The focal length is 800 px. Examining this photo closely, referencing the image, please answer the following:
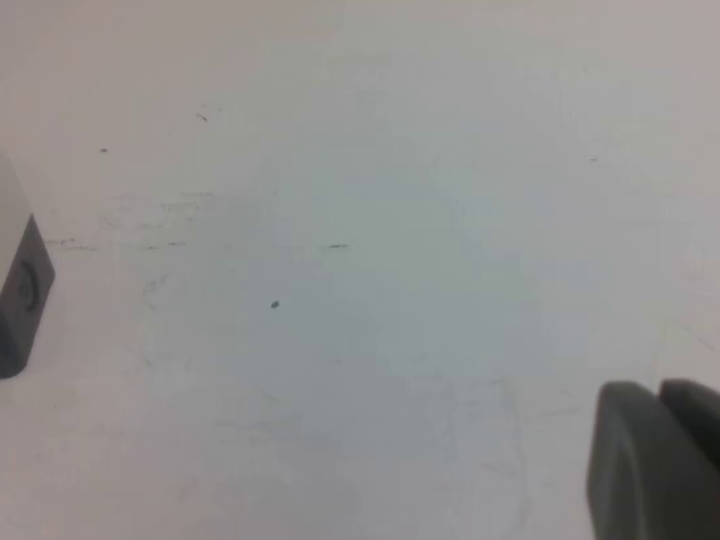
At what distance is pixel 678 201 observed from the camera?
1.236ft

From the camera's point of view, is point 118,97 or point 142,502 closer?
point 142,502

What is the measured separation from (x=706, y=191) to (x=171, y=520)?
281 millimetres

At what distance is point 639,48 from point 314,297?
28.9 centimetres

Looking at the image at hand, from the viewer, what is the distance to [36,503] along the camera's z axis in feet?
0.893

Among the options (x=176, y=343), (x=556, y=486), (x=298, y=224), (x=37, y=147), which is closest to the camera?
(x=556, y=486)

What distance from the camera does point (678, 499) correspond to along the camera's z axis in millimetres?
60

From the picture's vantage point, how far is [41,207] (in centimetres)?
41.7

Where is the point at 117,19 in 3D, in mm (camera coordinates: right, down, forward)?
(-184, -190, 610)

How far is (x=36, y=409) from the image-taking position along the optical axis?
0.306 m

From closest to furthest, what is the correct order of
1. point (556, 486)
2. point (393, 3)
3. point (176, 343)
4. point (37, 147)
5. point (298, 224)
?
point (556, 486) < point (176, 343) < point (298, 224) < point (37, 147) < point (393, 3)

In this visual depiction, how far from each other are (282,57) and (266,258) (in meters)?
0.217

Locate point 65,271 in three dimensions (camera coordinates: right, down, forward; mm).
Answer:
(-137, 1, 373)

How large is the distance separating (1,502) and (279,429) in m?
0.098

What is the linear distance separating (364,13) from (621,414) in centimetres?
52.8

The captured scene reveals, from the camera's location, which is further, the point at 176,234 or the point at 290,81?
the point at 290,81

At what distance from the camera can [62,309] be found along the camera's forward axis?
0.352m

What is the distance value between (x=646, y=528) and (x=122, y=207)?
0.391m

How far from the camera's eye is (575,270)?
0.345 m

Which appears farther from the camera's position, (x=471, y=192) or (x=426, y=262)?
(x=471, y=192)

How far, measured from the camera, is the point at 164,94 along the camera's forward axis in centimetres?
50.7

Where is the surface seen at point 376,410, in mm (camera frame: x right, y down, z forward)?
(6, 52, 292)

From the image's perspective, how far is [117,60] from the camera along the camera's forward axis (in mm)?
552
